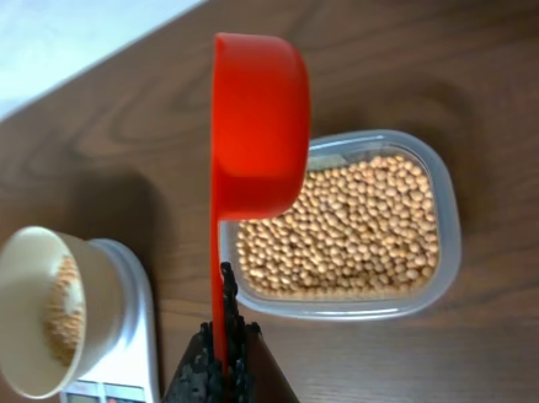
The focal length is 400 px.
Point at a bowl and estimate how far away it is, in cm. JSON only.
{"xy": [35, 251], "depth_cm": 44.5}
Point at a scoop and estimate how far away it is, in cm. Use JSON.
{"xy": [247, 128], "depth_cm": 10.9}
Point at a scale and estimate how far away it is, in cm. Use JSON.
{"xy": [111, 398], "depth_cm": 44.1}
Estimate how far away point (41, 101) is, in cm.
60.3
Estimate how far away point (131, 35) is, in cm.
48.0
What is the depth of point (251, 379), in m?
0.069
